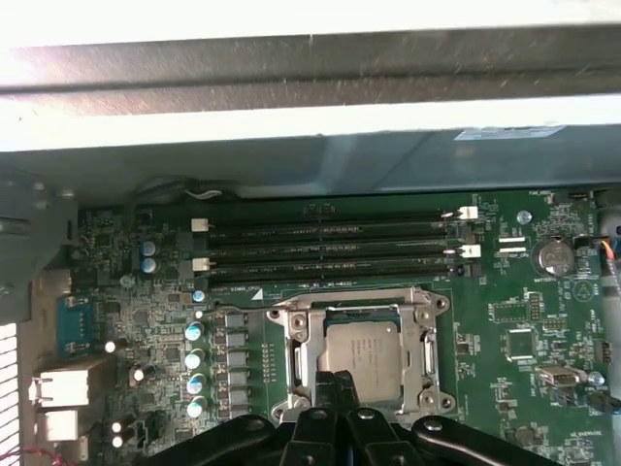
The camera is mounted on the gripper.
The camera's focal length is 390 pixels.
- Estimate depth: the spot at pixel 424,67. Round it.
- 7 centimeters
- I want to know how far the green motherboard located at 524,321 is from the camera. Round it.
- 22 centimeters
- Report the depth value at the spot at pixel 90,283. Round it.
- 21 centimeters
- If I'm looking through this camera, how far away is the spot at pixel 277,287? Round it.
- 22 centimeters
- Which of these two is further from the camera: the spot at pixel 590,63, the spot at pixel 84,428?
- the spot at pixel 84,428
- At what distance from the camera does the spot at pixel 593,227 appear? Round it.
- 22 centimeters
